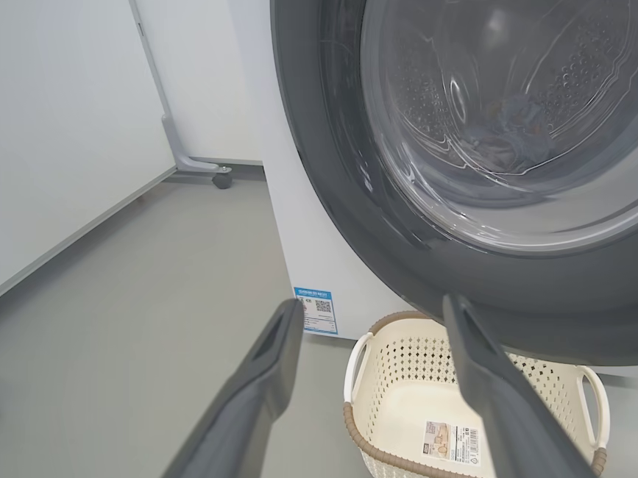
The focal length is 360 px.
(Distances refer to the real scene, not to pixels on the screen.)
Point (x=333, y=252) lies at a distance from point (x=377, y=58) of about twenty-four centimetres.
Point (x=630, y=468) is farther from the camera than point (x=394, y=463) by eight centimetres.
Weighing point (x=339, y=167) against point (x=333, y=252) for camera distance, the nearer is point (x=339, y=167).
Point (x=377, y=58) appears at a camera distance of thirty-five centimetres.
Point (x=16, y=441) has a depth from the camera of forty-seven centimetres.
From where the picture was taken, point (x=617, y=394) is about forty-nine centimetres away.
